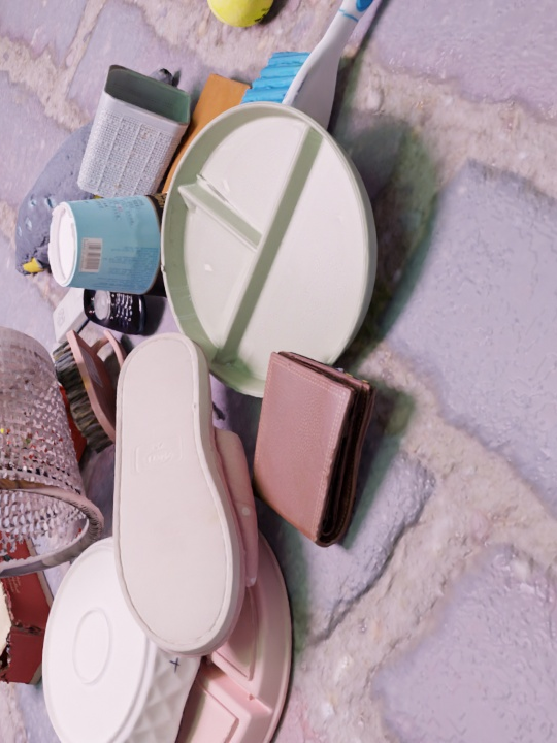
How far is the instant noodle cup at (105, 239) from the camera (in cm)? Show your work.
Edges: (48, 246), (161, 246)
Actual size ≈ 10.8 cm
Size in the image = 161 - 48 = 113 px
Focal length ≈ 950 px
Depth = focal length × actual size / size in the image = 950 × 10.8 / 113 = 90.8 cm
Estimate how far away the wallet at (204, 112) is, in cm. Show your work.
Edges: (231, 78), (165, 192)
Actual size ≈ 12.7 cm
Size in the image = √((231 - 165)² + (192 - 78)²) = 132 px
Depth = focal length × actual size / size in the image = 950 × 12.7 / 132 = 91.4 cm
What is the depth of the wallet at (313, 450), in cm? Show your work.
Edges: (328, 365), (297, 530)
Actual size ≈ 12.3 cm
Size in the image = √((328 - 297)² + (530 - 365)²) = 168 px
Depth = focal length × actual size / size in the image = 950 × 12.3 / 168 = 69.6 cm
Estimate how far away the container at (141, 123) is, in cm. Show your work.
Edges: (150, 76), (111, 197)
Actual size ≈ 13.2 cm
Size in the image = √((150 - 111)² + (197 - 76)²) = 127 px
Depth = focal length × actual size / size in the image = 950 × 13.2 / 127 = 98.7 cm
